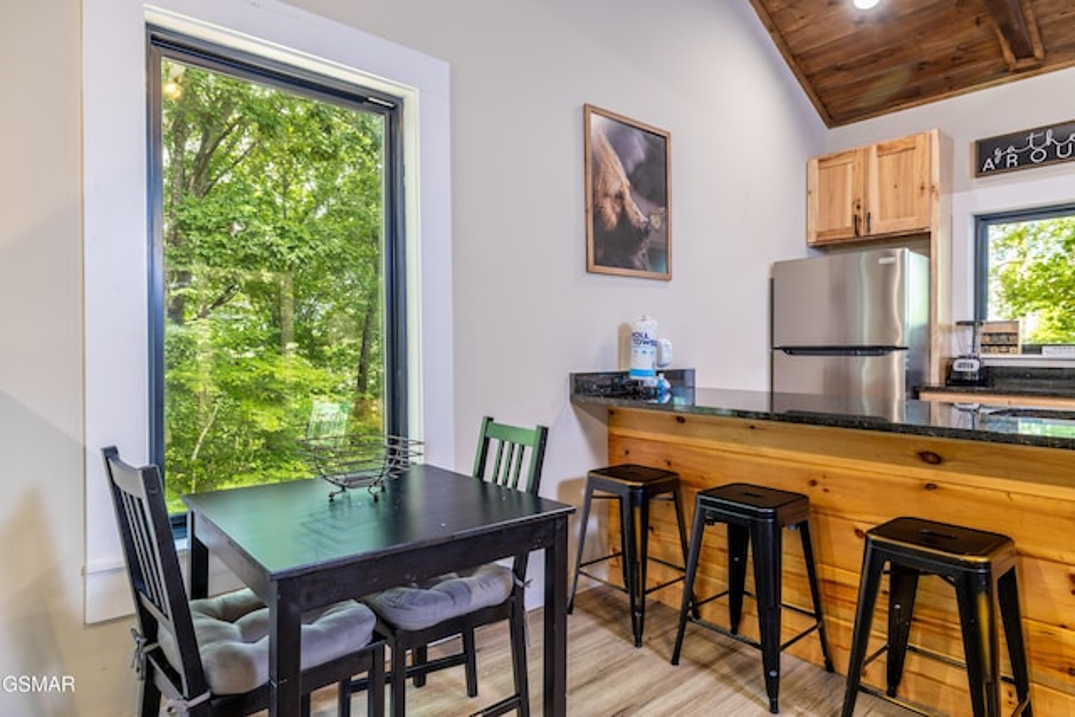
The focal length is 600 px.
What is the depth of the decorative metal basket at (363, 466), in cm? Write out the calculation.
Edges: (305, 450), (423, 452)
True size ≈ 36.8 cm
Size in pixels = √((423 - 305)² + (452 - 450)²) = 118 px
Depth = focal length · true size / size in pixels = 600 · 36.8 / 118 = 187.1 cm
